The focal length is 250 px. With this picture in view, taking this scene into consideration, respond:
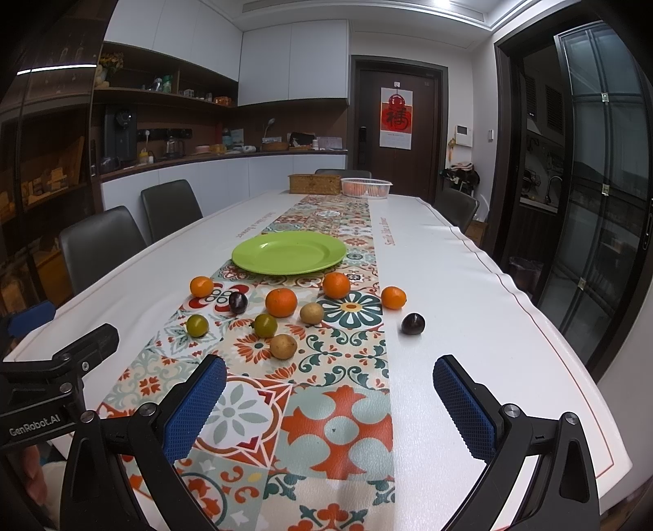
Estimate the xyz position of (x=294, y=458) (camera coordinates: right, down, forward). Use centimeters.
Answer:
(-2.7, 13.4, 15.5)

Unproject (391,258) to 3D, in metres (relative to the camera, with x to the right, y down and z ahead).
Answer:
(0.124, -0.047, 0.499)

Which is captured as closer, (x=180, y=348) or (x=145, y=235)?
(x=180, y=348)

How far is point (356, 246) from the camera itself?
55.2 centimetres

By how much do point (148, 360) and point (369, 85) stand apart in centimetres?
281.1

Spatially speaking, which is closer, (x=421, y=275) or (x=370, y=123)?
(x=421, y=275)

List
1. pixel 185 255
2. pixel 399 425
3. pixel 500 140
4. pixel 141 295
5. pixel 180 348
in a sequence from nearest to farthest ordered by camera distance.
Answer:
pixel 399 425
pixel 180 348
pixel 141 295
pixel 185 255
pixel 500 140

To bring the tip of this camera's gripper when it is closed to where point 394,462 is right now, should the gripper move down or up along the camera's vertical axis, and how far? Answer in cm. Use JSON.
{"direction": "down", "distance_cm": 10.2}

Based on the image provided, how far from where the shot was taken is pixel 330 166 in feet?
6.65

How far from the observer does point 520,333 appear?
284 millimetres

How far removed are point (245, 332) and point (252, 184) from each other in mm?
2169

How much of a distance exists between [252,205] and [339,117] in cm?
168.9

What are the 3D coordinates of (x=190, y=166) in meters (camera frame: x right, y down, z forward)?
(-0.871, -0.715, 1.272)

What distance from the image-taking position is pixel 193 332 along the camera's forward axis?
26.3cm

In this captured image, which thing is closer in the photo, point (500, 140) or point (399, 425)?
point (399, 425)

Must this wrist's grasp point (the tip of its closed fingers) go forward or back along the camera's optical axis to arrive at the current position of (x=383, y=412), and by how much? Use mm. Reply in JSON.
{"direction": "forward", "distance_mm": 67}

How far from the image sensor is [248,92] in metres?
1.73

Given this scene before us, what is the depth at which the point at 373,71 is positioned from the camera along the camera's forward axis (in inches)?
74.81

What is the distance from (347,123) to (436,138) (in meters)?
0.94

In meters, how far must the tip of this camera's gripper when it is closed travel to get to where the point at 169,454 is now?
0.09

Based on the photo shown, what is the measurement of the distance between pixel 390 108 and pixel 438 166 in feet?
2.55

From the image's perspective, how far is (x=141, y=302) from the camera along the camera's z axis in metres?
0.33

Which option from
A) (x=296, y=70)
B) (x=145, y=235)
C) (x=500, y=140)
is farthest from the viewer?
(x=296, y=70)

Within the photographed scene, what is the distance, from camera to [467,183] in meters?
1.90

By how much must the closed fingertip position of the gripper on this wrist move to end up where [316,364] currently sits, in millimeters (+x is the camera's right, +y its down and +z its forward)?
(-15, 49, 119)

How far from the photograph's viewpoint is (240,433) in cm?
17.0

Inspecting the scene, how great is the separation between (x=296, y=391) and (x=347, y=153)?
231.2cm
